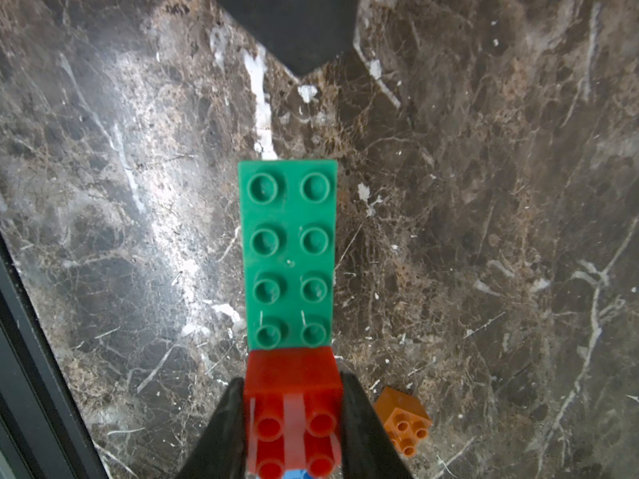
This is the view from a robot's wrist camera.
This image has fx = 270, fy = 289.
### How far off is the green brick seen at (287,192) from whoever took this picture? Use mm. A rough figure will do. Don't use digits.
Eighty-four millimetres.

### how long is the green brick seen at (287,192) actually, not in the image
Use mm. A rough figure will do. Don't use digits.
Sixty millimetres.

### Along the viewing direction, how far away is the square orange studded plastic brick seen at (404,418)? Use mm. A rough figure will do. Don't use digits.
One hundred eighty-eight millimetres.

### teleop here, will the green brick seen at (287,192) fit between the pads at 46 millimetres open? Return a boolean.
True

